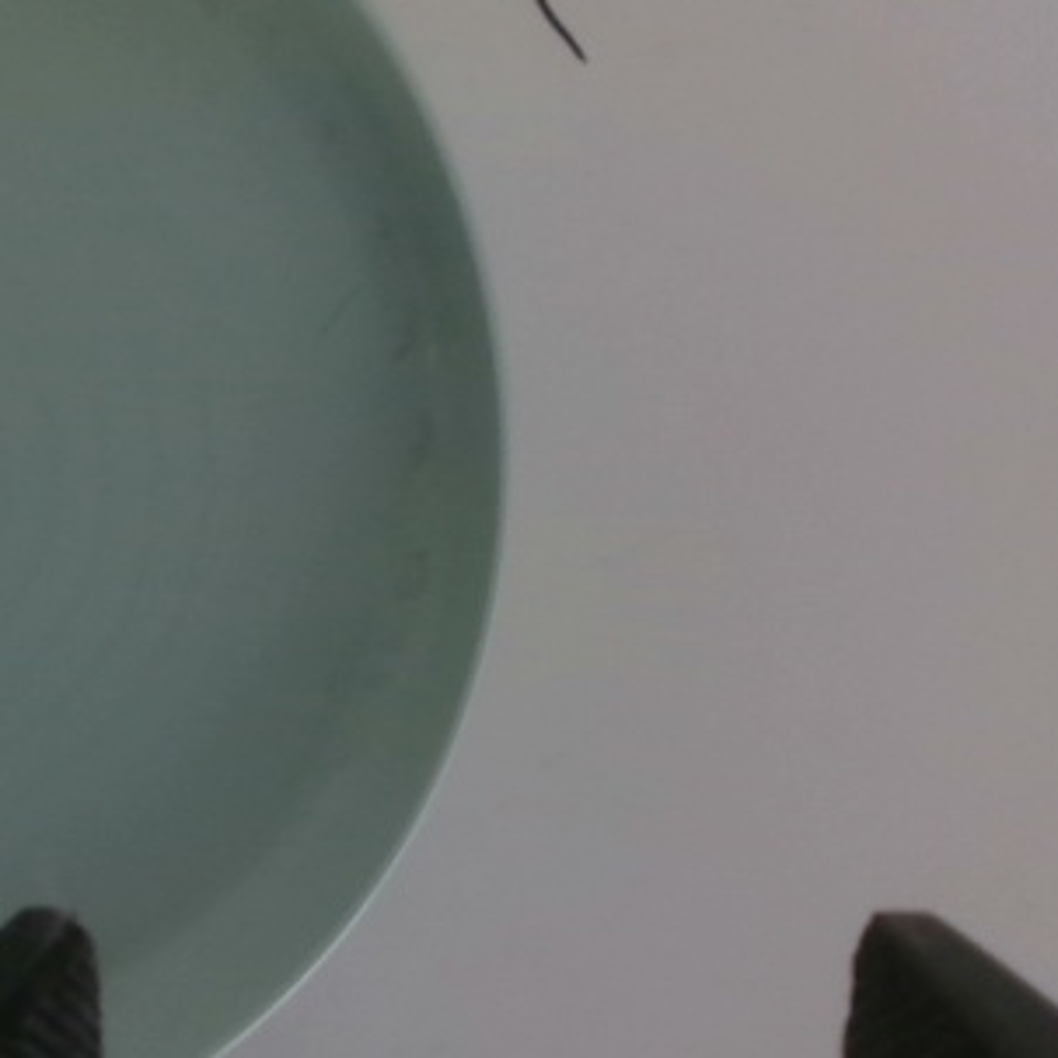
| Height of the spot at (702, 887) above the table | 0 millimeters |
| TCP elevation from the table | 105 millimeters |
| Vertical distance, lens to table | 222 millimeters |
